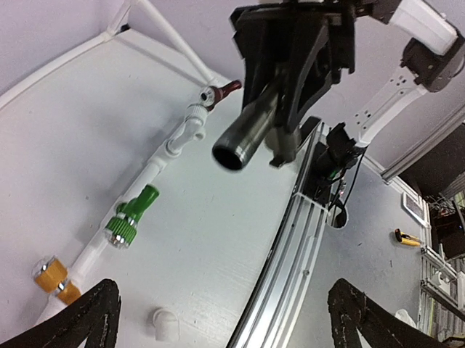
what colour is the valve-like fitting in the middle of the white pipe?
green
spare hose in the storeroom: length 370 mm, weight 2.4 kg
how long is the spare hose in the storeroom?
the spare hose is 370 mm long.
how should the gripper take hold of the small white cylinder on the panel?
gently, around its sides
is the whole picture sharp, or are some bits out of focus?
a bit soft and blurry overall
How far left or right of the fingertips is the spot located at (216, 94) in cm? Just the number. Use signs: + is left.
2.0
